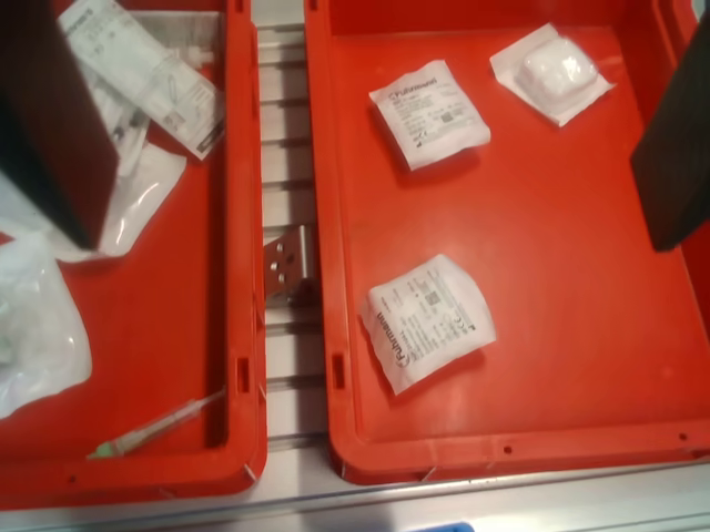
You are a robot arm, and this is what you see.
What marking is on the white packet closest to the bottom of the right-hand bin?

Dark printed text and symbols

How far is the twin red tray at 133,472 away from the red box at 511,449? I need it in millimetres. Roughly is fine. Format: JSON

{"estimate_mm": 208}

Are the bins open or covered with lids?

Open, without lids

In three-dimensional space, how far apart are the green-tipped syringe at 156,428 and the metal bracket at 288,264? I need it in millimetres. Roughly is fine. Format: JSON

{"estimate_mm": 140}

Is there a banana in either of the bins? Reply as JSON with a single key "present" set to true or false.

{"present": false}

